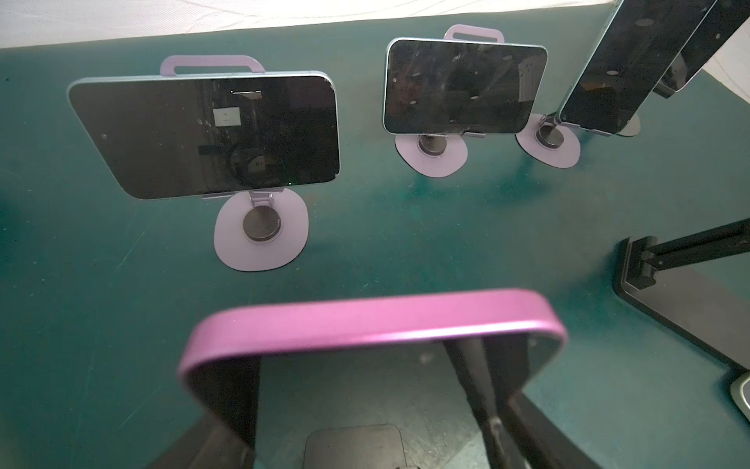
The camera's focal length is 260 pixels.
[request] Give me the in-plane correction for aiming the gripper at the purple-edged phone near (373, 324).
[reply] right by 0.1 centimeters / up by 5.4 centimeters
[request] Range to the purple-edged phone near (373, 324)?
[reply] around 4.4 centimeters
